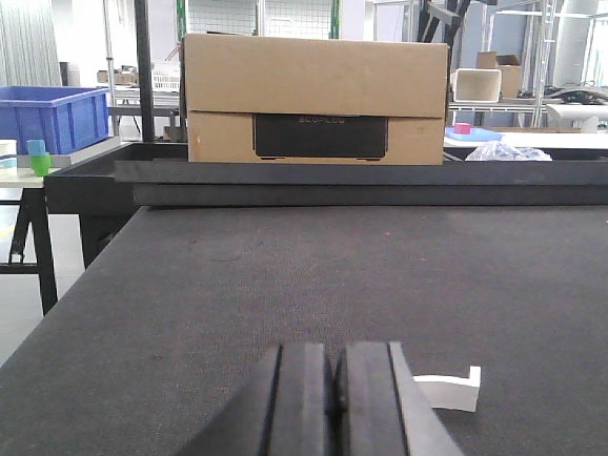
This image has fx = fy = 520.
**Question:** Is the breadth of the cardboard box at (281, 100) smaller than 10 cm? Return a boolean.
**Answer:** false

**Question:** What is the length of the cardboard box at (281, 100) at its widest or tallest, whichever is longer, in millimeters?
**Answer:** About 455 mm.

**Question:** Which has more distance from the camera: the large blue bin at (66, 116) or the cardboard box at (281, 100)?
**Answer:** The large blue bin is further.

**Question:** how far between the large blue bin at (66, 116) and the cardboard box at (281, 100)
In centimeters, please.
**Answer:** Roughly 80.4 cm in a straight line.

